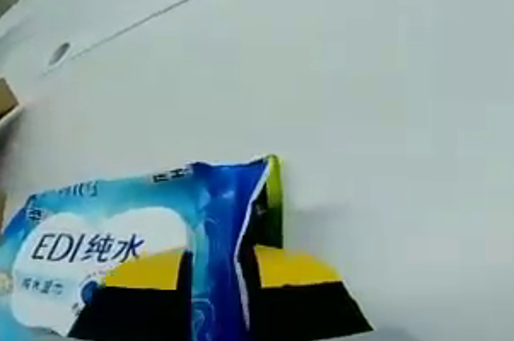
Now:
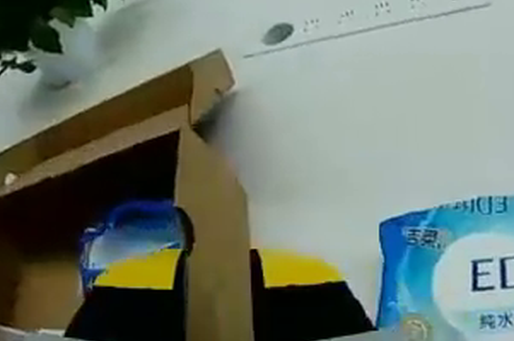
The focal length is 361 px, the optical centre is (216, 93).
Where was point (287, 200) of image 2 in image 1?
[25, 193]
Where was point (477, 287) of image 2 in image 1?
[34, 255]
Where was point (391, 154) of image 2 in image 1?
[86, 147]
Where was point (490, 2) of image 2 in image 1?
out of view
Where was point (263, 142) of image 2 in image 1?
[26, 149]
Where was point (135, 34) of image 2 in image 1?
out of view
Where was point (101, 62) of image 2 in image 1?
out of view
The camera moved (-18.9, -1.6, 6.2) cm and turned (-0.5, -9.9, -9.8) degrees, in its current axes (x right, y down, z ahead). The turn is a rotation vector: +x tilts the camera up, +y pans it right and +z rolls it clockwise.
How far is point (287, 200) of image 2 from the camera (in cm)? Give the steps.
Match in image 1: (25, 193)
Lens distortion: too large to triangulate
Depth by eye ≈ 25.5 cm
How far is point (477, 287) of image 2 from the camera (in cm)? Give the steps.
Match in image 1: (34, 255)
Lens distortion: too large to triangulate
Depth by eye ≈ 10.9 cm
